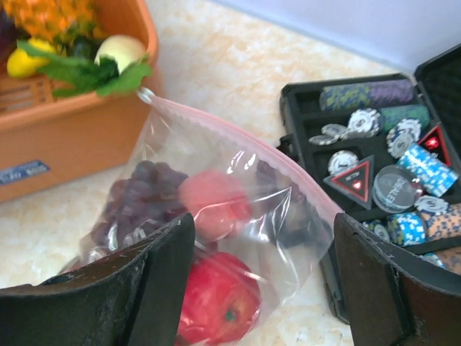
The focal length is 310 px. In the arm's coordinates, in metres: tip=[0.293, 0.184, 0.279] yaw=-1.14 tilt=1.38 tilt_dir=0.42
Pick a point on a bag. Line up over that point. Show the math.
Bag: at (237, 291)
Going straight down, the gripper lands at: (253, 297)
Error right in the image ~ -0.016 m
Error up in the image ~ -0.015 m
Image right, in the arm's axes = (cos(yaw), sin(yaw)) = (cos(-1.14), sin(-1.14)) = (0.418, -0.909)
Image up, in the arm's axes = (-sin(yaw), cos(yaw)) = (0.909, 0.418)
Move = error right * image right + error up * image up = -0.016 * (0.418, -0.909) + (-0.015) * (0.909, 0.418) = (-0.020, 0.008) m
Goal = tip + move = (0.293, 0.184) + (-0.020, 0.008) = (0.273, 0.192) m
Distance to move = sqrt((-0.020)**2 + 0.008**2) = 0.022 m
Lined up before moving (within 0.02 m)? 0.022 >= 0.02, so no
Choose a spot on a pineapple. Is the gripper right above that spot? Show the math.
Pineapple: at (57, 21)
Going straight down, the gripper lands at: (253, 297)
Error right in the image ~ -0.239 m
Error up in the image ~ 0.275 m
Image right, in the arm's axes = (cos(yaw), sin(yaw)) = (cos(-1.14), sin(-1.14)) = (0.418, -0.909)
Image up, in the arm's axes = (-sin(yaw), cos(yaw)) = (0.909, 0.418)
Move = error right * image right + error up * image up = -0.239 * (0.418, -0.909) + 0.275 * (0.909, 0.418) = (0.150, 0.332) m
Goal = tip + move = (0.293, 0.184) + (0.150, 0.332) = (0.443, 0.516) m
Distance to move = sqrt(0.150**2 + 0.332**2) = 0.364 m
Lined up (within 0.02 m)? 0.364 >= 0.02, so no
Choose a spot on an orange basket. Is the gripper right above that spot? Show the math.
Orange basket: at (44, 140)
Going straight down, the gripper lands at: (253, 297)
Error right in the image ~ -0.223 m
Error up in the image ~ 0.132 m
Image right, in the arm's axes = (cos(yaw), sin(yaw)) = (cos(-1.14), sin(-1.14)) = (0.418, -0.909)
Image up, in the arm's axes = (-sin(yaw), cos(yaw)) = (0.909, 0.418)
Move = error right * image right + error up * image up = -0.223 * (0.418, -0.909) + 0.132 * (0.909, 0.418) = (0.027, 0.258) m
Goal = tip + move = (0.293, 0.184) + (0.027, 0.258) = (0.320, 0.442) m
Distance to move = sqrt(0.027**2 + 0.258**2) = 0.259 m
Lined up (within 0.02 m)? 0.259 >= 0.02, so no
